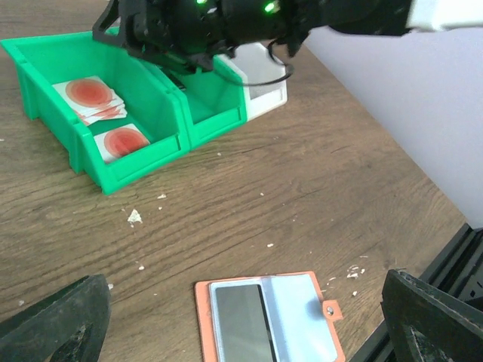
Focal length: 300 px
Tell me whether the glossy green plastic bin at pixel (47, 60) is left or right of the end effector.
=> I'm going with left.
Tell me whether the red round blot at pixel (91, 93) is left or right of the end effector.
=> I'm going with left.
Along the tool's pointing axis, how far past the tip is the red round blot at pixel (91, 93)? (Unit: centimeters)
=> Roughly 32.1 cm.
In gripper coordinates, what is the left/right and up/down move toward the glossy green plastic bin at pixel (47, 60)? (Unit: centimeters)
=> It's 22.7 cm left and 5.9 cm up in the gripper's frame.
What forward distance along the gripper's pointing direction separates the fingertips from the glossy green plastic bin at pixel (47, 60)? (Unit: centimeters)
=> 29.2 cm along the approach axis.
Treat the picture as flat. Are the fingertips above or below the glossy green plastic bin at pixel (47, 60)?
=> The fingertips appear below the glossy green plastic bin at pixel (47, 60) in the picture.
